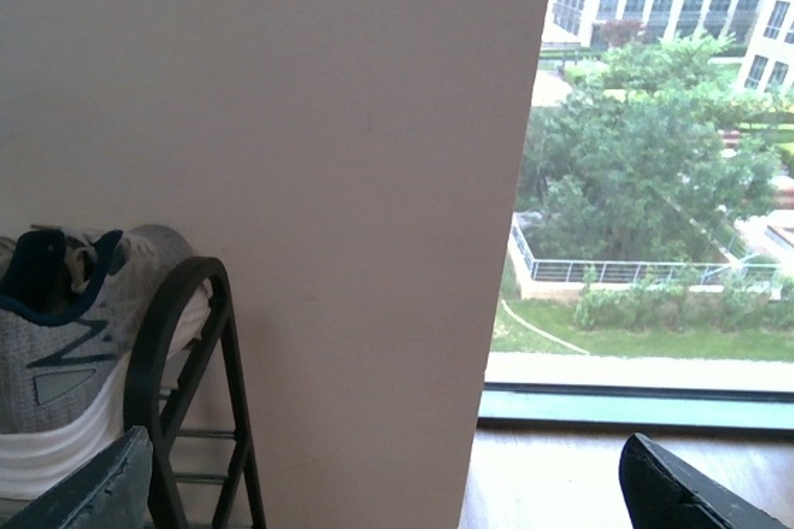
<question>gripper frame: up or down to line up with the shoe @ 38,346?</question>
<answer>down</answer>
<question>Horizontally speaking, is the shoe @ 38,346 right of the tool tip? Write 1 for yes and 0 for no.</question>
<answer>0</answer>
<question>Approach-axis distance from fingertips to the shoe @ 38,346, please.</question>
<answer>6.6 in</answer>
